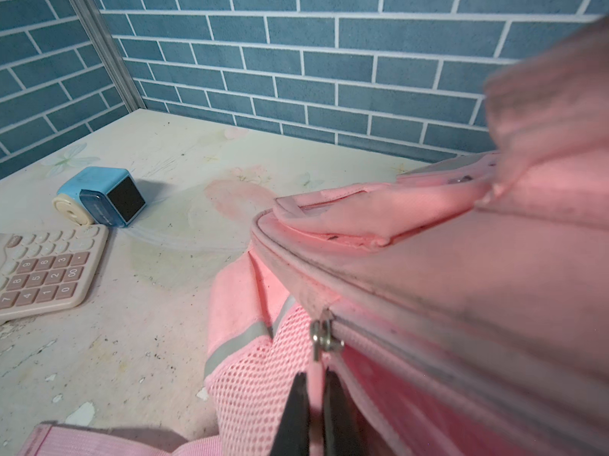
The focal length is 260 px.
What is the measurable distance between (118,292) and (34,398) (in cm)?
10.2

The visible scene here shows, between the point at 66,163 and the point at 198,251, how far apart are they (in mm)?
395

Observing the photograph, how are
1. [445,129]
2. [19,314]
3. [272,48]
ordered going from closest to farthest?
1. [19,314]
2. [445,129]
3. [272,48]

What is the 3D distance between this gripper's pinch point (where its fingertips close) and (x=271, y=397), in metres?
0.05

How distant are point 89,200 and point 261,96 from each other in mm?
339

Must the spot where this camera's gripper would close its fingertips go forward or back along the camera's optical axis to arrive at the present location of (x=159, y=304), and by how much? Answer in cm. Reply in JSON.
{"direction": "forward", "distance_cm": 18.7}

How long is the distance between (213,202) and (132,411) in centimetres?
25.6

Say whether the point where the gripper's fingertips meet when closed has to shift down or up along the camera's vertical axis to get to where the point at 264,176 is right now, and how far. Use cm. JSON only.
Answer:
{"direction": "up", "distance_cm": 13.0}

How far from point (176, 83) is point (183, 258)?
45.7 cm

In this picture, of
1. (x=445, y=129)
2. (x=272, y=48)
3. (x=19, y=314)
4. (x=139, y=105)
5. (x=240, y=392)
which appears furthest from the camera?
(x=139, y=105)

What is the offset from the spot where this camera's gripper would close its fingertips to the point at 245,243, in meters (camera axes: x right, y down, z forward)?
(-0.078, -0.034, 0.239)

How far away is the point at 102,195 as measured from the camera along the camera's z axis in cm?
33.0

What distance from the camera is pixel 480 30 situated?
1.041ft

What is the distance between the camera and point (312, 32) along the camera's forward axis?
1.331 ft

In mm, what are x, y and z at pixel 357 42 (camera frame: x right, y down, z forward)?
(80, -256, 387)

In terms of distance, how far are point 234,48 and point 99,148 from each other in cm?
33.6

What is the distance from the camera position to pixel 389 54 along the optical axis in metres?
0.38

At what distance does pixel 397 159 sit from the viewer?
44.2 centimetres

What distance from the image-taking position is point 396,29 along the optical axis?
35.5 cm

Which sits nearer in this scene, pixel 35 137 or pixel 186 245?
pixel 186 245

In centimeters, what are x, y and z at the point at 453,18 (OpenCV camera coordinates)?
(18.6, -24.3, 32.3)

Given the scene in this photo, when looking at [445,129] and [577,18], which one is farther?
[445,129]

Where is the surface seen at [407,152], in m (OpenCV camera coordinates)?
(0.182, -0.124, 0.453)

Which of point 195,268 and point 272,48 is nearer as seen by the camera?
point 195,268

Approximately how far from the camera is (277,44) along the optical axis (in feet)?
1.45

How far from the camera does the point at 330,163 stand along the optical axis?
438mm

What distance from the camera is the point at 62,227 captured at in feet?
1.24
